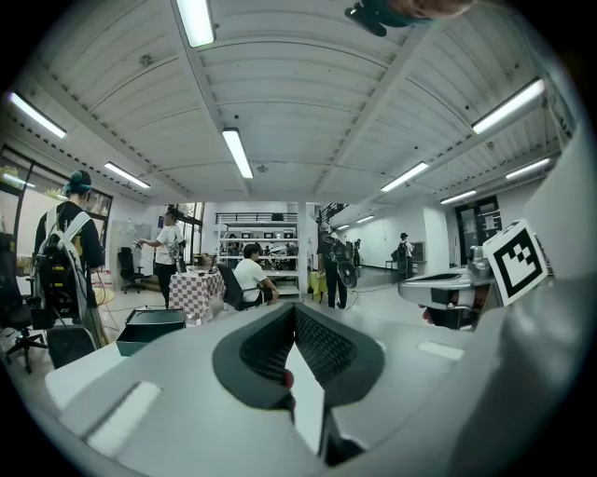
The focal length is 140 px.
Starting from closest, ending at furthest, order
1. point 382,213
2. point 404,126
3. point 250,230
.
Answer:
point 404,126
point 250,230
point 382,213

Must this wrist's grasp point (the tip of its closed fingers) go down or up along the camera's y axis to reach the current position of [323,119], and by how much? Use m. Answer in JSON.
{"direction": "up", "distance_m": 1.653}

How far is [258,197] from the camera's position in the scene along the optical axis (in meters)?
3.87

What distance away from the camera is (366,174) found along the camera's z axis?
2933 millimetres

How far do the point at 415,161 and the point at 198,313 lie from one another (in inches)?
186.80

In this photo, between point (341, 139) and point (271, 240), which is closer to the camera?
point (341, 139)

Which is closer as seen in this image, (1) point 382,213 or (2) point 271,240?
(2) point 271,240

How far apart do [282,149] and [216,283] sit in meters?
2.50

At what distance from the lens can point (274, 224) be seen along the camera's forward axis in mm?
3443

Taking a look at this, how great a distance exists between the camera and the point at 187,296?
5.438 feet

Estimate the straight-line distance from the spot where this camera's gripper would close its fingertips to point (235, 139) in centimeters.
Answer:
200.3

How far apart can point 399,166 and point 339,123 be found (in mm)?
1831

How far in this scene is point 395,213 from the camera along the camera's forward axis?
4.48 metres

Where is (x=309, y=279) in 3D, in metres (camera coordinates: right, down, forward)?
(0.402, 1.203, 3.820)

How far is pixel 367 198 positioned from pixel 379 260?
98.99 inches

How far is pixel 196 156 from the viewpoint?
212.3 cm

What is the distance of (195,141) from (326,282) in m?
3.34

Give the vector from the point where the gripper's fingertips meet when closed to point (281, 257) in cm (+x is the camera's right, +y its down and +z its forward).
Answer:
(-31.5, 43.4, 303.7)

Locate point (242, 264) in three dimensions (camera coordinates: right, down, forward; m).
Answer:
(-0.748, 0.399, 1.909)

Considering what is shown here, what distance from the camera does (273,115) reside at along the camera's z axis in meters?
1.51

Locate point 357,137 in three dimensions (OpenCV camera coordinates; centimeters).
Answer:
(89.4, -140.8, 166.0)

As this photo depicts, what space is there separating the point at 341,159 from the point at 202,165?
2.72 m

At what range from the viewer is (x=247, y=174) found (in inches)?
92.72

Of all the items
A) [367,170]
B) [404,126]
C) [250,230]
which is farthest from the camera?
[250,230]

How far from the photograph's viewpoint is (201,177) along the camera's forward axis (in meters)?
2.86

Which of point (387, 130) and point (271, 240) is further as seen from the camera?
point (271, 240)

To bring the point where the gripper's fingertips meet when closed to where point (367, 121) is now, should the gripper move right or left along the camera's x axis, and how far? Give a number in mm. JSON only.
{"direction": "right", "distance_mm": 900}
